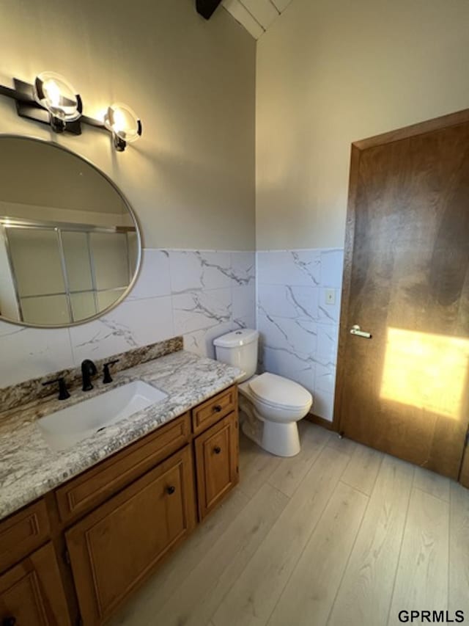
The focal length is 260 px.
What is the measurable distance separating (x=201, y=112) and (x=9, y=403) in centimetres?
192

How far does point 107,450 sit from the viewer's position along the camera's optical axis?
0.83 m

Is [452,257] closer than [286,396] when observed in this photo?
Yes

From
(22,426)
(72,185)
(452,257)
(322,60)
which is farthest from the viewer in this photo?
(322,60)

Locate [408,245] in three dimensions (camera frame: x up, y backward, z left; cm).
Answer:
(40, -151, -103)

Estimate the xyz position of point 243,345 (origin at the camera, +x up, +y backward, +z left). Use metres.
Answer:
(-0.24, -1.91, -0.07)

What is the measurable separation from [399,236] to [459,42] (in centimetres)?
91

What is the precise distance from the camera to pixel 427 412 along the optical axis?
5.33ft

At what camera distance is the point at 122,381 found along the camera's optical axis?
4.23 feet

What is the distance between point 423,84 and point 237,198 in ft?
3.98

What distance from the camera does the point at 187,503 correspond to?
1.21m

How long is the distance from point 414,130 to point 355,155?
308 mm

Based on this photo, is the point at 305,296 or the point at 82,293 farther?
the point at 305,296

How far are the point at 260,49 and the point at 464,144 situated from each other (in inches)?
63.8

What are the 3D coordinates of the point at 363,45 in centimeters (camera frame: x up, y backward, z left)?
(157, -150, -75)

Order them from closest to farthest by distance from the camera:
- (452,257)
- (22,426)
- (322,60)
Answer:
(22,426)
(452,257)
(322,60)

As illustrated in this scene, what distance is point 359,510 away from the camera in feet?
4.76

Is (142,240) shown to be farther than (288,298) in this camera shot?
No

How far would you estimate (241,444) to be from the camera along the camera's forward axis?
1979 mm

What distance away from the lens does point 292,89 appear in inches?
71.3

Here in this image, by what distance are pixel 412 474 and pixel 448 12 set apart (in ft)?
8.43

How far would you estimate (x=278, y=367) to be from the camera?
90.7 inches

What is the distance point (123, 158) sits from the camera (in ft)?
4.31
